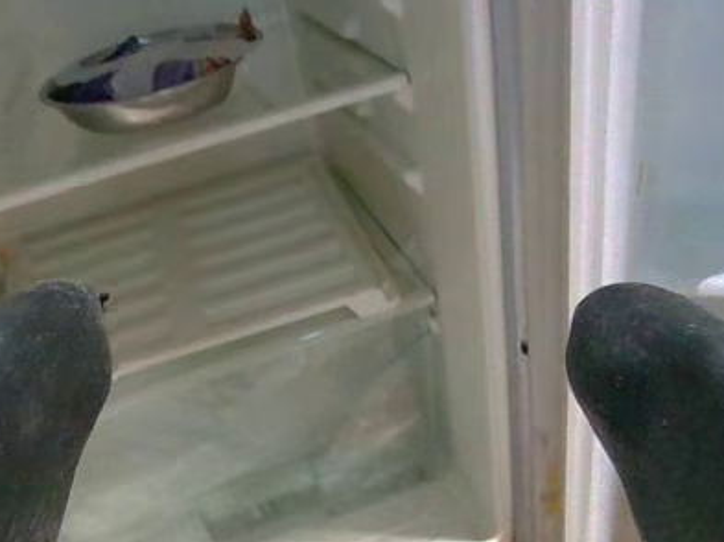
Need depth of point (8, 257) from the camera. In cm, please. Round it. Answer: 70 cm
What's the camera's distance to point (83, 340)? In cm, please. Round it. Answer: 9 cm
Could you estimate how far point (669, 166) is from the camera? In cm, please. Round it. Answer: 34 cm
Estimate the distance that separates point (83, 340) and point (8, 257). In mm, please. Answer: 679 mm
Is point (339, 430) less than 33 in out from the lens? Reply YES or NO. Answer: YES
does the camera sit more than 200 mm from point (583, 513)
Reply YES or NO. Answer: YES
